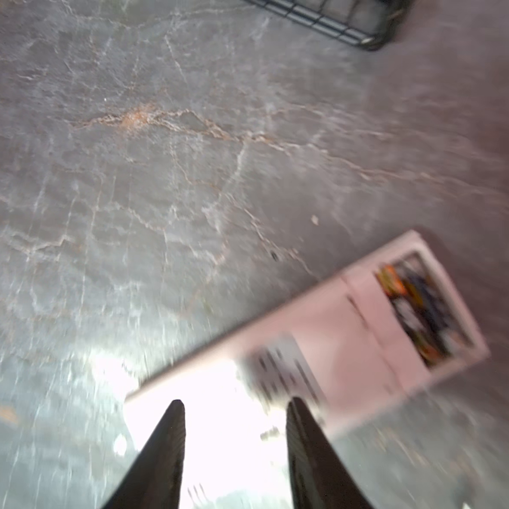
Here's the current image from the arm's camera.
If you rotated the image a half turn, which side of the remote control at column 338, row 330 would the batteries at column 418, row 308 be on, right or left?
Left.
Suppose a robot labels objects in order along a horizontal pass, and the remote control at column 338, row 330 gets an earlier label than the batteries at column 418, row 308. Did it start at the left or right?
Left.
